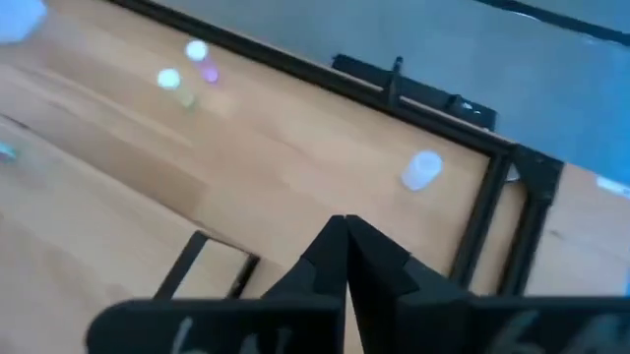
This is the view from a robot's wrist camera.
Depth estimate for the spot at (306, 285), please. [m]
Depth: 0.061 m.
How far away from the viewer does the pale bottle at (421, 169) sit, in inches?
Estimated at 14.1 in.
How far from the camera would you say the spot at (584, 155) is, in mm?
About 1269 mm.
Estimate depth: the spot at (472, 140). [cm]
Looks like 40.6 cm.
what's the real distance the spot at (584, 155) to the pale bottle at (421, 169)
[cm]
Approximately 132.9 cm.
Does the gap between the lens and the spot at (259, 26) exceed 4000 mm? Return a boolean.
false
